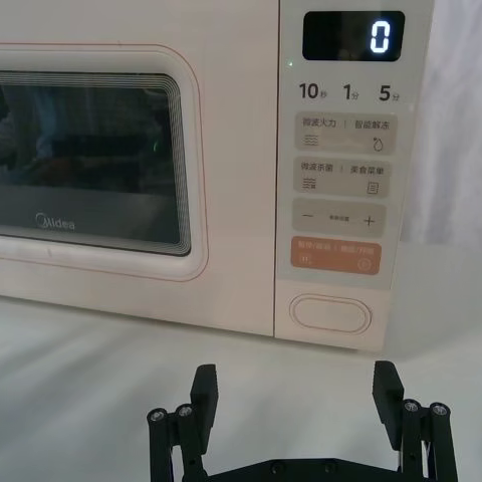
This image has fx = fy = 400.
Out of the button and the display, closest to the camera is the display.
